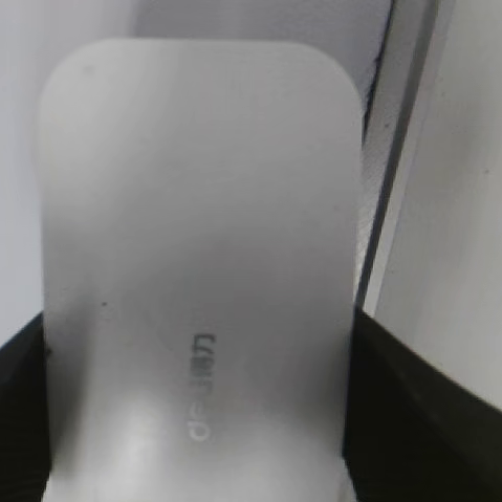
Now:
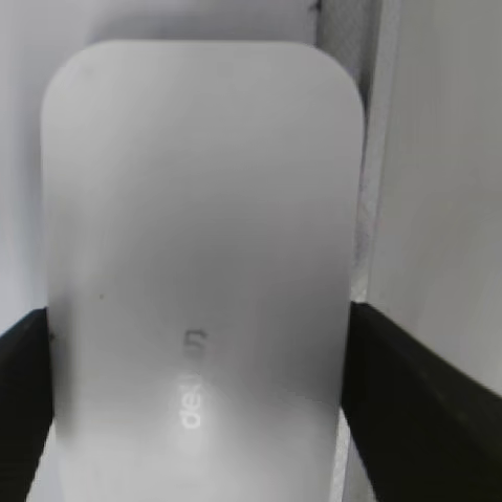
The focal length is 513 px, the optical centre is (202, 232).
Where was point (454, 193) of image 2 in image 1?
out of view
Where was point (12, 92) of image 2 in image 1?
out of view
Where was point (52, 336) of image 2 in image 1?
on the gripper
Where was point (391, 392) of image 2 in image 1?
on the gripper
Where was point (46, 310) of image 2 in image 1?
on the gripper
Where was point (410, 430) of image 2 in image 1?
on the gripper
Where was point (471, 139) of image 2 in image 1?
out of view
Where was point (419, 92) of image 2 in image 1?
out of view
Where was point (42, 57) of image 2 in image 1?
out of view
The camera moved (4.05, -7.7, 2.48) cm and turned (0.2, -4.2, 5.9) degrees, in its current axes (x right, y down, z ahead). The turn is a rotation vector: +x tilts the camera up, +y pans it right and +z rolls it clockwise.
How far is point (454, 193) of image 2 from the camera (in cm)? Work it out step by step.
Same point in image 1: out of view, so can't triangulate
Depth ≈ 13.2 cm
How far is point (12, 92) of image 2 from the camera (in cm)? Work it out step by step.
Same point in image 1: out of view, so can't triangulate
Depth ≈ 12.5 cm
